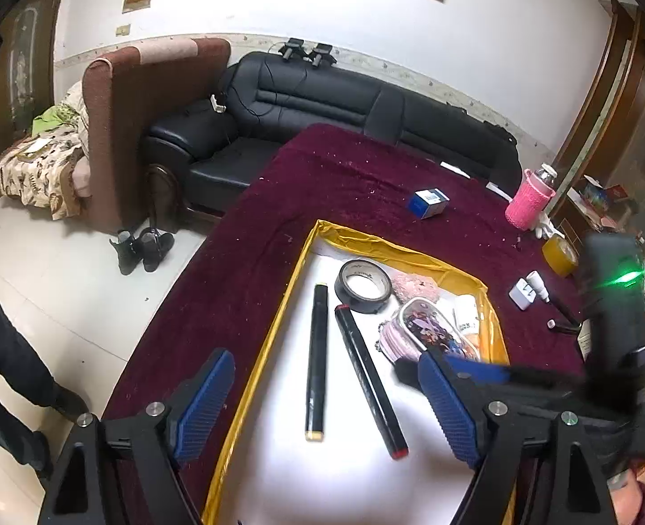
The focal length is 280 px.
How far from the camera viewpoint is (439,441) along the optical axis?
0.611 ft

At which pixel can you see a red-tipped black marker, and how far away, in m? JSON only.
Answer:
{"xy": [369, 380], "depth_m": 0.209}

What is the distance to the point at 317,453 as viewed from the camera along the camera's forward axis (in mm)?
166

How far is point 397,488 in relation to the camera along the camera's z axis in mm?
153

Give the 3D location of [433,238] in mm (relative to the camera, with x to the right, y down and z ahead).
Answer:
(174, -40, 411)

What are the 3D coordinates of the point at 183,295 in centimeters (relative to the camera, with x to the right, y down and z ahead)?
(-12.7, 2.9, 22.8)

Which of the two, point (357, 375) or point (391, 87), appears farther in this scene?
point (391, 87)

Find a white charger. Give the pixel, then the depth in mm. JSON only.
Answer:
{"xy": [523, 293], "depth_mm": 341}

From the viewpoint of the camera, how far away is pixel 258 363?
0.561 feet

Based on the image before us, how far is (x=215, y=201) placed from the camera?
1.100 meters

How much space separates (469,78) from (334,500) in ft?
6.351

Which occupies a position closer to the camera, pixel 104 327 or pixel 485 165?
pixel 104 327

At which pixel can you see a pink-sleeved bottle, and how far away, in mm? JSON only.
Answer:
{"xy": [531, 198], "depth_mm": 506}

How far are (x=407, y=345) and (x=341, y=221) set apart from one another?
20.5 cm

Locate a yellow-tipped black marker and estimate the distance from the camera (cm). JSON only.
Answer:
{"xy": [317, 361], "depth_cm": 20.9}

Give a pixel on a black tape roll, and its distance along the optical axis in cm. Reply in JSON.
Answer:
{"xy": [363, 286], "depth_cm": 29.2}

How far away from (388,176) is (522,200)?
0.353 meters

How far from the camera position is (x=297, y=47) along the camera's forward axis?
3.945 feet

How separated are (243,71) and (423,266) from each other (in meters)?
1.504

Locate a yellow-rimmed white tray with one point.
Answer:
[283, 314]

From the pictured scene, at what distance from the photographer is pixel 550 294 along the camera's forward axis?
1.303ft

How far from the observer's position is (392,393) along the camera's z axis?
8.40 inches

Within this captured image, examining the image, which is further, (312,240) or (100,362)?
(100,362)
